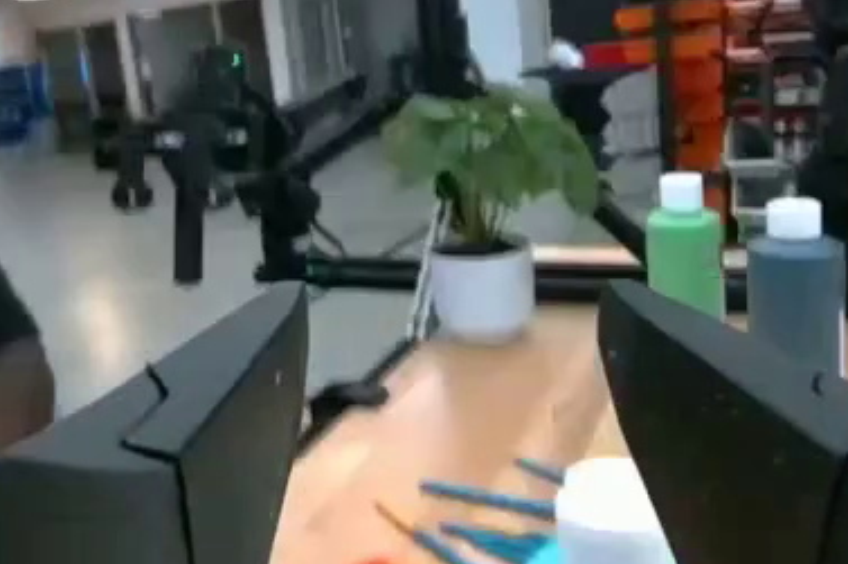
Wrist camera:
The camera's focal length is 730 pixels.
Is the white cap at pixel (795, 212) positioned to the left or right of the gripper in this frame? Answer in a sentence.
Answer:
With the gripper as reference, the white cap at pixel (795, 212) sits to the right.
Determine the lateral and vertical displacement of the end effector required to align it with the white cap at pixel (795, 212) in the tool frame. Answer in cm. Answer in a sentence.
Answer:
To line the gripper up with the white cap at pixel (795, 212) in its own frame, it should move 22.5 centimetres right and 10.5 centimetres down.
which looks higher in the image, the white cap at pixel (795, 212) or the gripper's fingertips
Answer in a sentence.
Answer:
In the image, the white cap at pixel (795, 212) appears higher than the gripper's fingertips.
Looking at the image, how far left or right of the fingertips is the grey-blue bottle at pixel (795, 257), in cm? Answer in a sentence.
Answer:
The lateral move that lines the hand up with the grey-blue bottle at pixel (795, 257) is 22.0 centimetres right.
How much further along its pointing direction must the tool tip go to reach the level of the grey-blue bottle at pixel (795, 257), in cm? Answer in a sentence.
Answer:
For the fingertips to be even with the grey-blue bottle at pixel (795, 257), the arm must advance 26.9 centimetres.
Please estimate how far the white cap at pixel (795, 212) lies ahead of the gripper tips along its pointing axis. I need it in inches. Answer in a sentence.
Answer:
The along-axis distance from the fingertips to the white cap at pixel (795, 212) works out to 11.3 inches.
